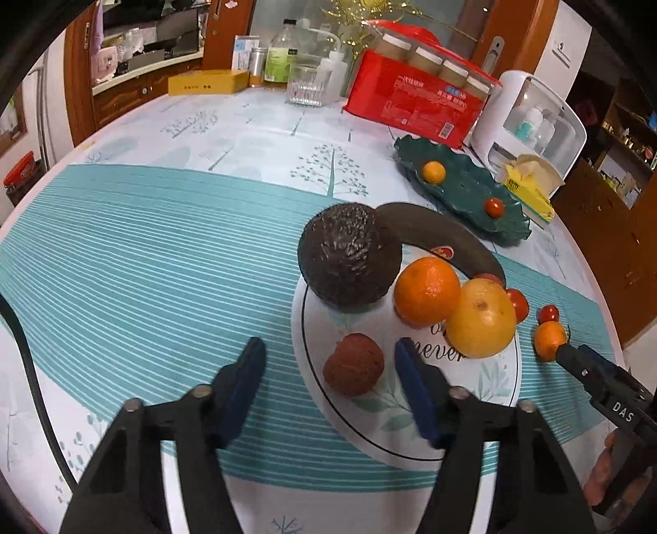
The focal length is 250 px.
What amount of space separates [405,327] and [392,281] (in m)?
0.042

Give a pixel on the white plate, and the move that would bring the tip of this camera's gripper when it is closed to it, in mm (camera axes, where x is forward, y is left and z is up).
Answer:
(473,382), offset (19, -106, -40)

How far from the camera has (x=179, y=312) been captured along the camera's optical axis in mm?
134

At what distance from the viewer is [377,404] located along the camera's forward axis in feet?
0.425

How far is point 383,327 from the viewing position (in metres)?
0.161

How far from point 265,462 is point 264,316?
0.084 metres

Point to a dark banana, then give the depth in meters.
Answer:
(444, 242), 0.199 meters

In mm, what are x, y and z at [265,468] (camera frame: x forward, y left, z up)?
(96, 31, -94)

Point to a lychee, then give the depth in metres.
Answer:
(354, 364), 0.114 metres

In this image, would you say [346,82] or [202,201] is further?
[346,82]

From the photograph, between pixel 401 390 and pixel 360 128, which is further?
pixel 360 128

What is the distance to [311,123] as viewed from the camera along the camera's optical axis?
0.355 metres

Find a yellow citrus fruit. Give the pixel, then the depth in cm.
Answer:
(481, 318), 13.2 cm

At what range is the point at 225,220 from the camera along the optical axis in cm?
18.6

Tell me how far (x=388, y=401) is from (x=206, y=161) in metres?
0.280

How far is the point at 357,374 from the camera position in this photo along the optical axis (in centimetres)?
11.3

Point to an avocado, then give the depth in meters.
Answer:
(349, 257), 0.124 meters

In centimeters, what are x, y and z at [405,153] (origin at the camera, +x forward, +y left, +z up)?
(30.9, -10.9, 17.5)

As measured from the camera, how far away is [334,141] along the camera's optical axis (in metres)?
0.322

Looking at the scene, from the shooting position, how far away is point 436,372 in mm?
85

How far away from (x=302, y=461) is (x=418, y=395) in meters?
0.070

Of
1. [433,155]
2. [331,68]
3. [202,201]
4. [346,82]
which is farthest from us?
[346,82]
